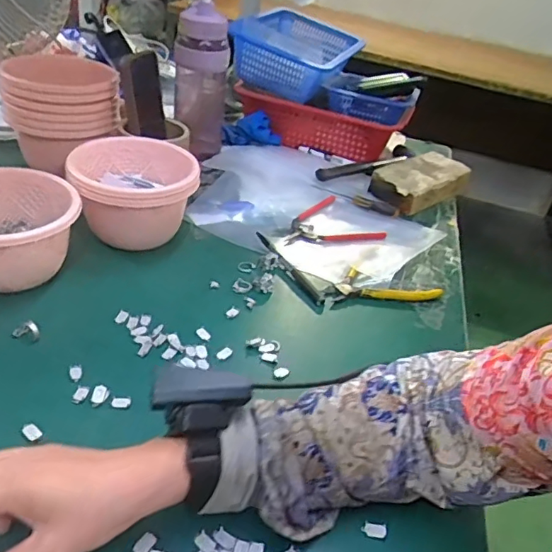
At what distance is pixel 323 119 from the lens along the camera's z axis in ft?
3.075

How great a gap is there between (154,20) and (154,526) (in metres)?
2.512

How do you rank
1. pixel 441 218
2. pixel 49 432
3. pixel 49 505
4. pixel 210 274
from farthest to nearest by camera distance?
pixel 441 218 > pixel 210 274 > pixel 49 432 > pixel 49 505

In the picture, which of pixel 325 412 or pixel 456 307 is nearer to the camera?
pixel 325 412

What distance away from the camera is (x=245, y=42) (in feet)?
2.969

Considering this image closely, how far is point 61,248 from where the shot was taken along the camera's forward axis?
1.890 feet

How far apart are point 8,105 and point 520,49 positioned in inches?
88.83

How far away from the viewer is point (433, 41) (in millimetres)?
2369

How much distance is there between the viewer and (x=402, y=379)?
40.4 cm

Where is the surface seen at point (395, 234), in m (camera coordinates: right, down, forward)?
(0.180, -0.062, 0.798)

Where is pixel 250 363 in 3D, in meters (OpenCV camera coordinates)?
(-0.026, 0.087, 0.532)

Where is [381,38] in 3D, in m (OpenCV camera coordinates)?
(0.452, -1.015, 2.278)

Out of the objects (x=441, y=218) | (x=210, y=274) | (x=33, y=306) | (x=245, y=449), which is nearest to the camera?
(x=245, y=449)

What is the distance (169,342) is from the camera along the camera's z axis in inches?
21.13

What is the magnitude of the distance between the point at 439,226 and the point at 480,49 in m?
1.800

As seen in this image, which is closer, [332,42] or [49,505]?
[49,505]

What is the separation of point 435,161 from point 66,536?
85.9 centimetres

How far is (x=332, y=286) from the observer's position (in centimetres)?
65.3

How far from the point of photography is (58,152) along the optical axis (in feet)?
2.459

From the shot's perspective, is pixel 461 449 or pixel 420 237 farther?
pixel 420 237

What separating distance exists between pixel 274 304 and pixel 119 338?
0.585 ft

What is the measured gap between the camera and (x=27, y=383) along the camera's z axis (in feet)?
1.510

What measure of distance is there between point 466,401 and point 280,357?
0.226m
